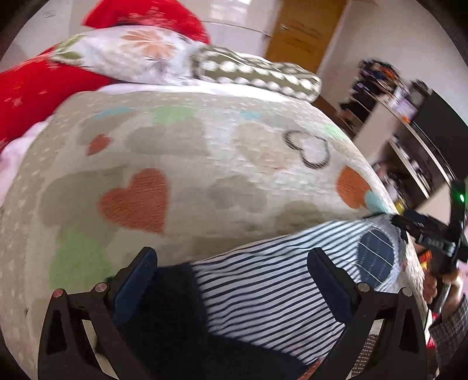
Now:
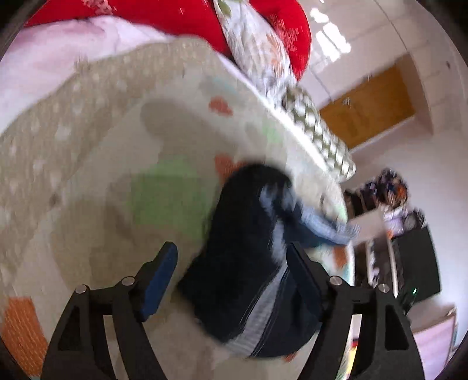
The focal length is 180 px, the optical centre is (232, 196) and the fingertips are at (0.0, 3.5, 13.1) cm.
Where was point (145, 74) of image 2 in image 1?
[35, 174]
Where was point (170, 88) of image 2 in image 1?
[55, 167]
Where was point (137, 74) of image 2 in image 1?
[30, 181]
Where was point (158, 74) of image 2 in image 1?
[44, 164]
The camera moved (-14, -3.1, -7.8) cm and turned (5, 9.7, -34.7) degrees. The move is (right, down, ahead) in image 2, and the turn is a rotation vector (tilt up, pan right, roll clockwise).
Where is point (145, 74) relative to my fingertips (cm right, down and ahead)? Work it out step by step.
Match in image 1: (35, 174)
Lens distortion: too large to triangulate
Estimated depth ≈ 18.5 cm
Right of the camera ≈ -12.0 cm
Down from the camera ≈ -16.9 cm
From the fingertips = (right, down, depth) - fingertips = (-12.0, -16.9, 18.5) - (0.0, 3.5, 13.1) = (-12.0, -20.4, 5.4) cm
Between the fingers? no
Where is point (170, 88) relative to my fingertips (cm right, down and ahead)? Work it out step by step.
Match in image 1: (55, 167)
Lens distortion: too large to triangulate
Estimated depth ≈ 21.3 cm
Right of the camera ≈ -8.8 cm
Down from the camera ≈ -15.4 cm
From the fingertips = (right, down, depth) - fingertips = (-8.8, -15.4, 21.3) - (0.0, 3.5, 13.1) = (-8.8, -18.9, 8.2) cm
Between the fingers? no
